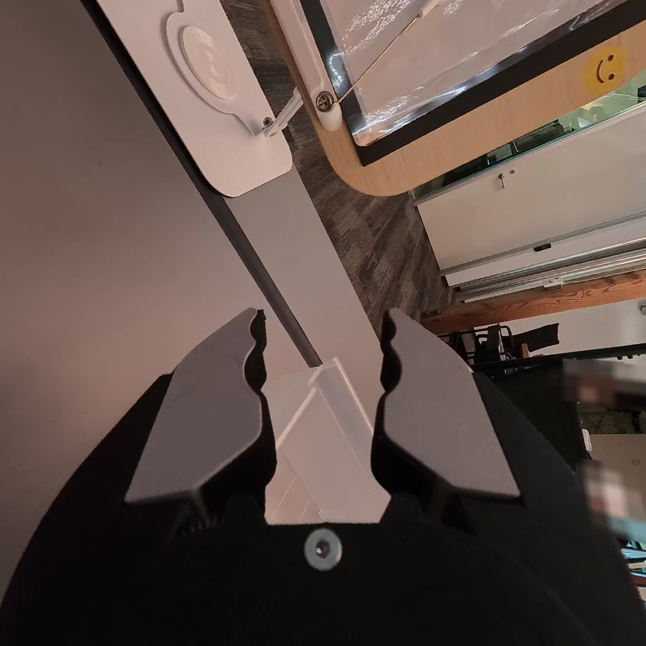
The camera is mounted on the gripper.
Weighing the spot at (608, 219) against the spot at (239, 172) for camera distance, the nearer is the spot at (239, 172).
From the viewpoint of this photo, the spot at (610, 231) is one hundred twenty-four inches away.
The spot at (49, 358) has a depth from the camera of seven inches.
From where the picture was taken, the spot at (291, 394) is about nine inches away.
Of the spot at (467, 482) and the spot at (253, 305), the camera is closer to the spot at (467, 482).
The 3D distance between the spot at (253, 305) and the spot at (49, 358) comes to six inches.
